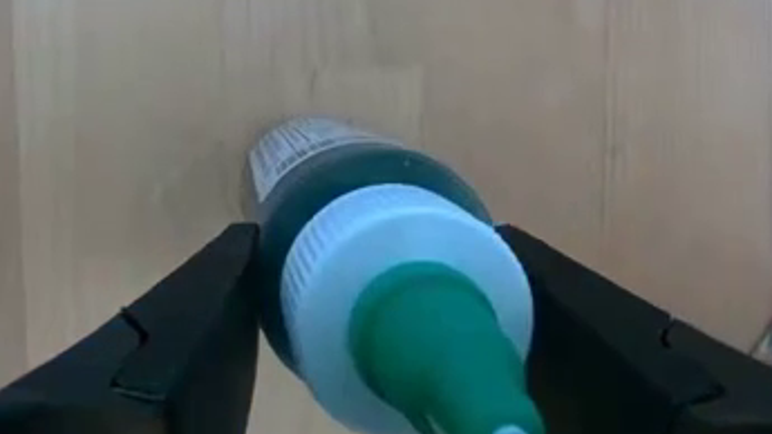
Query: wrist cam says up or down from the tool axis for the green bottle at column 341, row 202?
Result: up
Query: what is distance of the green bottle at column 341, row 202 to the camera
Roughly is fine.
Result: 9 cm
